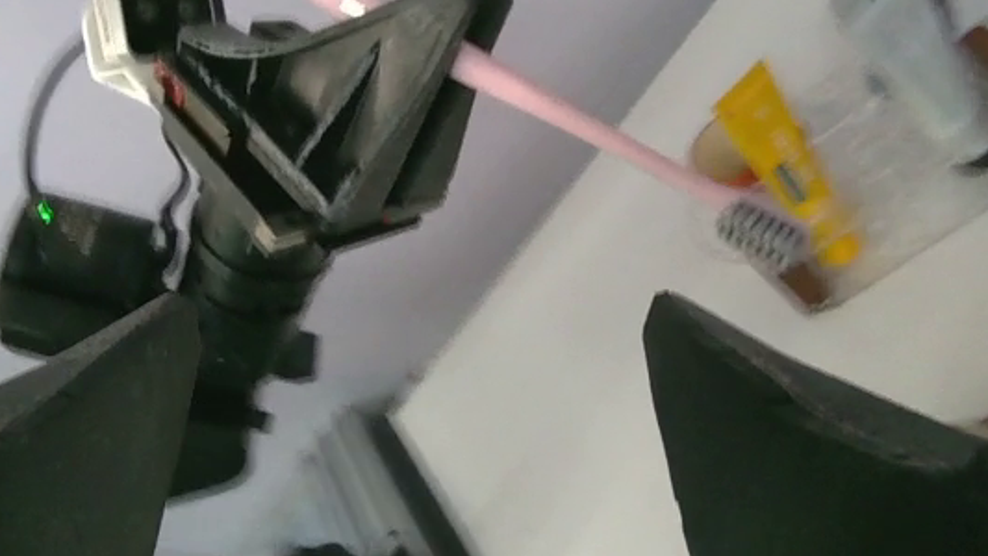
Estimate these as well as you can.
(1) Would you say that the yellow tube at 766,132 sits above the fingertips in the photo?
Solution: yes
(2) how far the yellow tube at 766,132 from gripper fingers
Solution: 396 millimeters
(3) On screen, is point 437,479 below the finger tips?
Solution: yes
